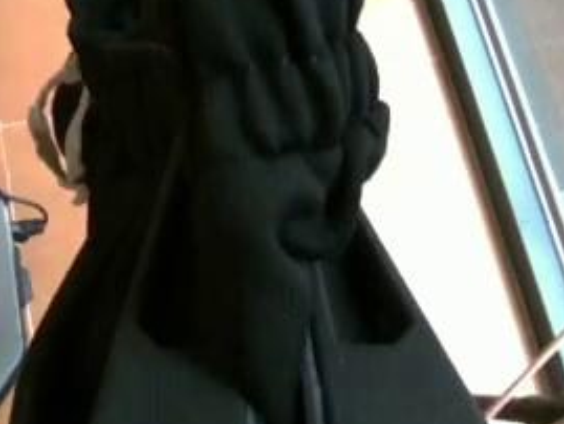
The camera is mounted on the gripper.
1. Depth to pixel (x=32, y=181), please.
1.2 m.
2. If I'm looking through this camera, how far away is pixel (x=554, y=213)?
About 1.4 m.
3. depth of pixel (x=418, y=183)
Close to 1.4 m.
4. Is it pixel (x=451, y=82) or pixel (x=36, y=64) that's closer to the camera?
Pixel (x=36, y=64), it seems.
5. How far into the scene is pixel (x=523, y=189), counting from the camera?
Looks like 1.4 m.
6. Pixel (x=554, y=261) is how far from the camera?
I'd say 1.4 m.
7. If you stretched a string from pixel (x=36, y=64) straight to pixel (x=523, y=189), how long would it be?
1.0 m or so.
